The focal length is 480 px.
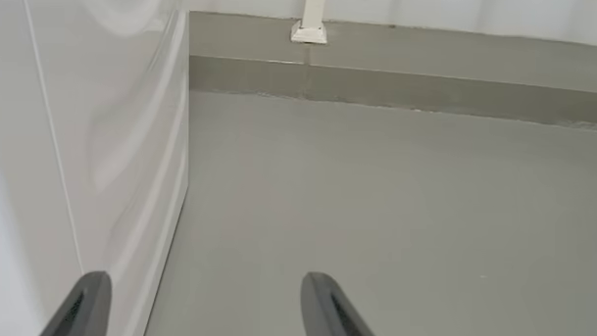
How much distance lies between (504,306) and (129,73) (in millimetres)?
558

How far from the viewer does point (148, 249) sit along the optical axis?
0.491 meters

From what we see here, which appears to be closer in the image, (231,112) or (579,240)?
(579,240)

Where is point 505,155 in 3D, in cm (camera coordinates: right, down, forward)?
(36.7, -1.7, 98.7)

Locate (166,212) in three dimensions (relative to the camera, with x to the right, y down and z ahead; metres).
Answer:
(-0.161, 0.052, 0.573)

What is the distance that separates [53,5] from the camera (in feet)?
0.713

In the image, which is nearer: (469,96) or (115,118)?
(115,118)

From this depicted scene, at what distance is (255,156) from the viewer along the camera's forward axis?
87.2 centimetres

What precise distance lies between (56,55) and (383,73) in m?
0.883

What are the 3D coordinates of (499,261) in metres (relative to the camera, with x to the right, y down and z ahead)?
(0.279, 0.135, 0.742)

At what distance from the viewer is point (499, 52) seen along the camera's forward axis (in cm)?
120.4

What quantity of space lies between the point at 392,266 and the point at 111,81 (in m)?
0.496

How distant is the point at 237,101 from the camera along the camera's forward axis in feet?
3.380

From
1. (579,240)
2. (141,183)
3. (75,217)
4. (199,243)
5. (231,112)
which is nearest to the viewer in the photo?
(75,217)

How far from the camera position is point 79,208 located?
26.8 centimetres

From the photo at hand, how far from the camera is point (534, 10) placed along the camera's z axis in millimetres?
1288

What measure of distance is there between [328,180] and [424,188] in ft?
0.521

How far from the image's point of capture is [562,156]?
1.012 meters

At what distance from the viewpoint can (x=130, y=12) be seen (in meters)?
0.350

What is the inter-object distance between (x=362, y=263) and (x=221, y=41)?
2.067 ft

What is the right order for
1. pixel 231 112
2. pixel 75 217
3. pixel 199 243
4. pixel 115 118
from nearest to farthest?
pixel 75 217, pixel 115 118, pixel 199 243, pixel 231 112

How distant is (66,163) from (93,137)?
0.149 ft
